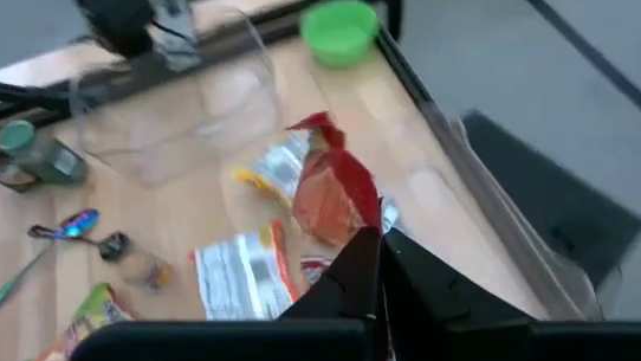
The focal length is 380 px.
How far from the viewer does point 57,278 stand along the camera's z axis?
509 mm

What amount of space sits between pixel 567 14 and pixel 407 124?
177.7 centimetres

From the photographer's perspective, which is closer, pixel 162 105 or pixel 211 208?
pixel 211 208

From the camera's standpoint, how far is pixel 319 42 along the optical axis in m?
0.636

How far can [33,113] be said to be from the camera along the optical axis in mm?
644

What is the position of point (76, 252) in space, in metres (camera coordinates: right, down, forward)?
(-0.325, 0.096, 0.523)

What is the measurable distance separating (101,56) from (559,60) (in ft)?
5.786

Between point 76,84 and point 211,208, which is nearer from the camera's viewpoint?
point 211,208

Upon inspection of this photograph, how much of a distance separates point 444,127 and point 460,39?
4.904 ft

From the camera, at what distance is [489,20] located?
71.84 inches

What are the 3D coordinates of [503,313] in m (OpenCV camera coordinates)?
(0.029, 0.021, 0.058)

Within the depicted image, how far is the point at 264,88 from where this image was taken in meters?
0.619

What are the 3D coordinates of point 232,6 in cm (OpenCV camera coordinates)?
(-16.3, -32.4, 71.5)

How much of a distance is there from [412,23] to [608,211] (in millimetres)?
1419

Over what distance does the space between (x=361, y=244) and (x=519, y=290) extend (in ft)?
1.321

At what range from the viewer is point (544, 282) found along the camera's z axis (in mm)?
390

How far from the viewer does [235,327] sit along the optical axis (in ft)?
0.116

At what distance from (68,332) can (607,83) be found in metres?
1.947

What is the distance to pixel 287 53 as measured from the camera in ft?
2.135

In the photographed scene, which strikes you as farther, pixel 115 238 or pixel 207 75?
pixel 207 75

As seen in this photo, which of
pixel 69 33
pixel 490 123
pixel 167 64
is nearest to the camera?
pixel 167 64

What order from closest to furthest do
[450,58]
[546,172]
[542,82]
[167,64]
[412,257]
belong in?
[412,257]
[167,64]
[546,172]
[542,82]
[450,58]

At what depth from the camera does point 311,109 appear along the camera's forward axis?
0.584 metres
